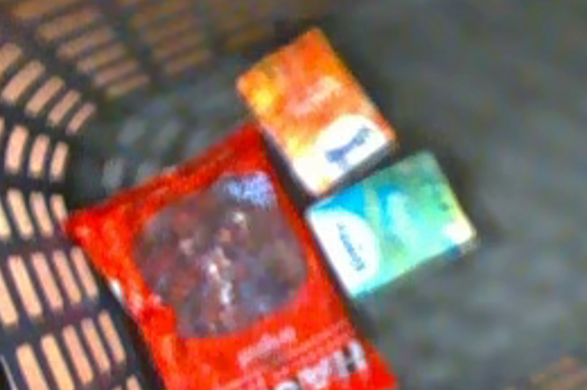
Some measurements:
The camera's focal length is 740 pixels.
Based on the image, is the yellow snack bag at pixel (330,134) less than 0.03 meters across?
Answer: no
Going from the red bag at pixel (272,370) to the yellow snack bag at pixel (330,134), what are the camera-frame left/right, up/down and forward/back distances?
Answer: right 0.029 meters, up 0.120 meters and forward 0.020 meters
